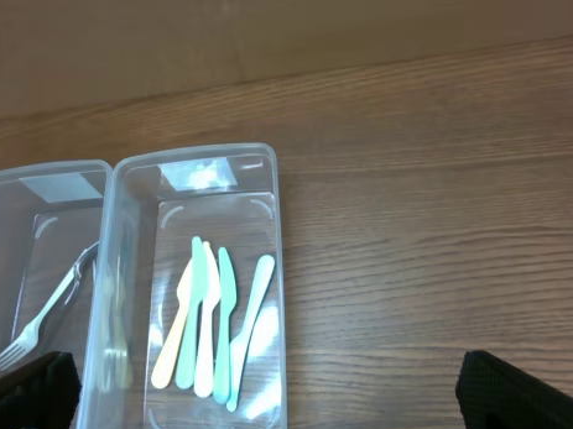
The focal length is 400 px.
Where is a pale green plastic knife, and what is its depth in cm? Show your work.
Position in the image: (187, 356)
Edge pixels: (184, 389), (202, 244)
Apparent span = sqrt((202 - 184)^2 + (389 - 244)^2) = 146 px
Physical span: about 16.6 cm
Depth = focal length * physical span / apparent span = 400 * 16.6 / 146 = 45.5 cm
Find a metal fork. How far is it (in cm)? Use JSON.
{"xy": [25, 341], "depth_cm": 49.9}
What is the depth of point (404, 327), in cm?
43.4
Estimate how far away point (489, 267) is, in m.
0.44
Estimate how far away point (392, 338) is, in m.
0.43
